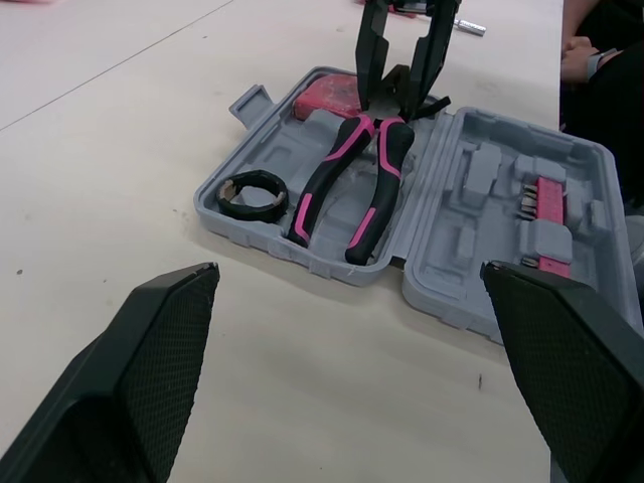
1. how far pixel (562, 178) from pixel (266, 250)
Use centimetres. Leave out the unit.
20.9
2. Which is the far one, pixel (562, 178) or pixel (266, 250)?
pixel (562, 178)
3. closest to cam between pixel (343, 349) and pixel (393, 97)?
pixel (343, 349)
4. Pick the nearer of pixel (554, 453) and pixel (41, 215).
pixel (554, 453)
5. Distance of pixel (182, 177) from camera < 20 centimetres? Answer yes or no.
No.
6. Measure how far pixel (393, 97) and pixel (182, 177) are from each other. Use centimetres. Leave out the unit.
15.3
7. What's the 3D distance pixel (554, 453) to pixel (343, 349) in centimetres? Leave out the unit.
12.6
